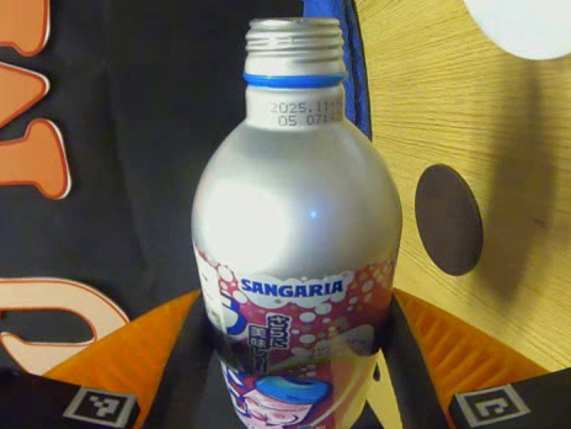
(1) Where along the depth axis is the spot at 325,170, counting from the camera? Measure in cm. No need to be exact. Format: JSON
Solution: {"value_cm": 9}
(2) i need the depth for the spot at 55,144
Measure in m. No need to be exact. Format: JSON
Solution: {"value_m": 0.48}
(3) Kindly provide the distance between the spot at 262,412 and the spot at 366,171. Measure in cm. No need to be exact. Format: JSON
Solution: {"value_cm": 11}
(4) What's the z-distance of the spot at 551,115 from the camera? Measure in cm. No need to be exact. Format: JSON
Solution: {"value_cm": 16}
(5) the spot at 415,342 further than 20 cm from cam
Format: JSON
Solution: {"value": false}
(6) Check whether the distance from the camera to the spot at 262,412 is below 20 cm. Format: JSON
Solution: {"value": true}
